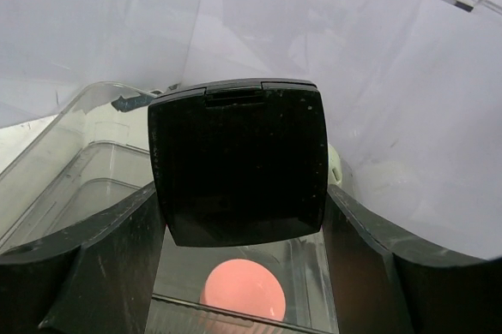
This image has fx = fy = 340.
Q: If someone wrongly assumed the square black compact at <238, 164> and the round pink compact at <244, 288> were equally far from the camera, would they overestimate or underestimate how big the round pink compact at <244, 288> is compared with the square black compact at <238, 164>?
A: underestimate
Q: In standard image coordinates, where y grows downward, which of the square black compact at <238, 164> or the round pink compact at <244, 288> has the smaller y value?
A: the square black compact
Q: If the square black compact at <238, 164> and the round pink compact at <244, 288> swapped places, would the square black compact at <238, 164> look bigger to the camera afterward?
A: no
